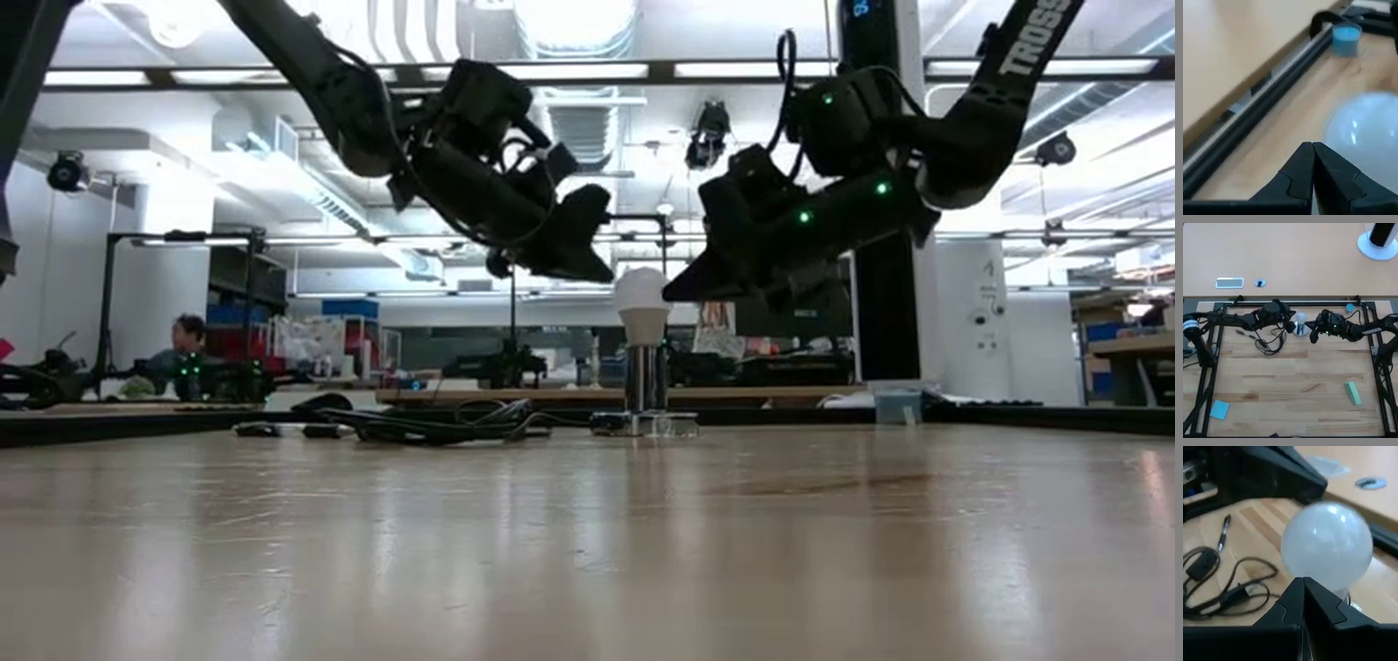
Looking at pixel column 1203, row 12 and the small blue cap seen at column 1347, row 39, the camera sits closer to the small blue cap seen at column 1347, row 39.
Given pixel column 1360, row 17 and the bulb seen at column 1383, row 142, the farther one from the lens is pixel column 1360, row 17.
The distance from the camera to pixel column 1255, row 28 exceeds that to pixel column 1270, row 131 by 216 mm.
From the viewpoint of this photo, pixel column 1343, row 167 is 76 mm away.
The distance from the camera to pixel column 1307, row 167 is 77 mm.
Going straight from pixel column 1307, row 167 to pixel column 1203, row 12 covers 648 mm.
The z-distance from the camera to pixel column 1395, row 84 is 361 mm.
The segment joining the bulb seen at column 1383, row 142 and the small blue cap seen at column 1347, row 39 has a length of 329 mm.
